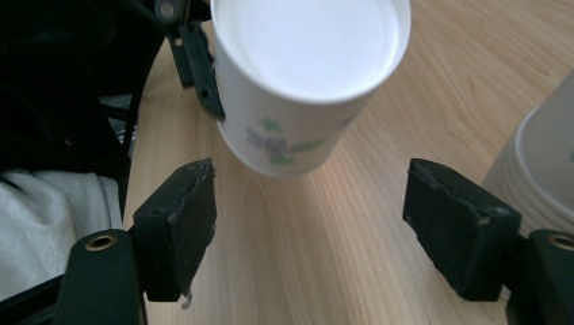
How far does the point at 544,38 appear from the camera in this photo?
287mm

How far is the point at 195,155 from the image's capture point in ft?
0.985

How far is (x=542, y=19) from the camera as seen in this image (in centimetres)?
30.3

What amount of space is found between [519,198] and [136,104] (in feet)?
1.346

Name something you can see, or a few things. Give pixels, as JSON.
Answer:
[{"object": "held cup", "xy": [305, 75]}]

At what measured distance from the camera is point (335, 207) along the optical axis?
234mm

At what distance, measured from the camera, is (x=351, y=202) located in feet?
0.766

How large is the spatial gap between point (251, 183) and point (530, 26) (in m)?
0.326

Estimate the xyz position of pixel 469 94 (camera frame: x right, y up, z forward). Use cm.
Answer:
(16.8, 6.3, 26.9)

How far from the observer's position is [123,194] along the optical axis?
341mm

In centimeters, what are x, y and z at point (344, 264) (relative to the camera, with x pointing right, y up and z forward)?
(4.1, -7.3, 20.8)

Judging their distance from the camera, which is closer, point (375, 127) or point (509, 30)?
point (375, 127)

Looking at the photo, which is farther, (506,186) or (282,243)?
(282,243)

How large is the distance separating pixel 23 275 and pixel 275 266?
0.190 metres

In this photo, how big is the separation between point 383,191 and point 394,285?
70mm

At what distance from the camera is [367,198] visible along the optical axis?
0.233m

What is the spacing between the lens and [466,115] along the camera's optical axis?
256 millimetres

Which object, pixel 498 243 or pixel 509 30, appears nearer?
pixel 498 243
